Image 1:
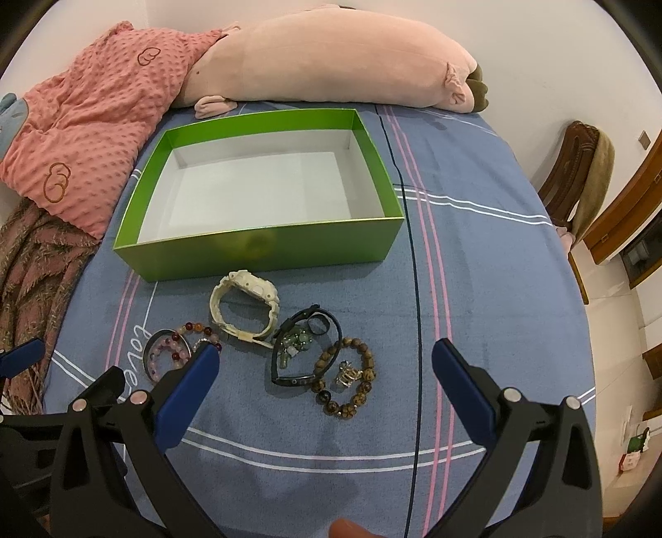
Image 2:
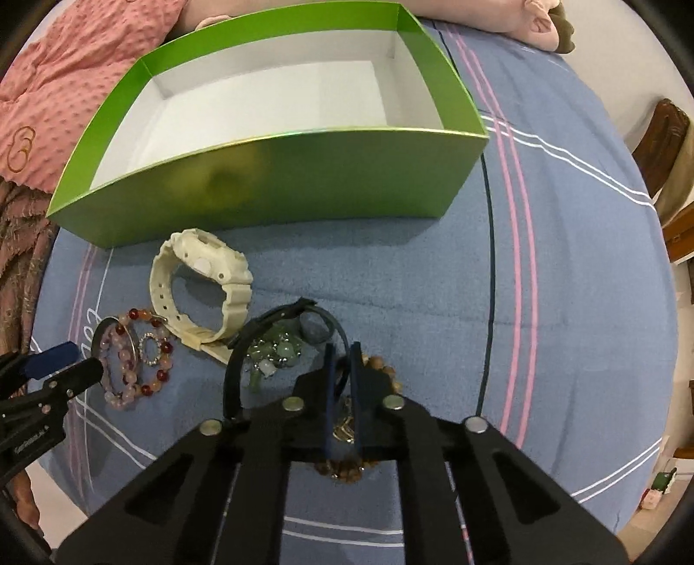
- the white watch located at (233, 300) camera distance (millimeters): 122
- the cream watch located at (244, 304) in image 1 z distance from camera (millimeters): 240
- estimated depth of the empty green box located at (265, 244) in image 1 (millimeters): 215
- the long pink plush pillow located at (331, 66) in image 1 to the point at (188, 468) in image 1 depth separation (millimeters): 197
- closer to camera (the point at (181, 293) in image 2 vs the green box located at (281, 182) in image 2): green box located at (281, 182) in image 2
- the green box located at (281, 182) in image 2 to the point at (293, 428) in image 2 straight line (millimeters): 102
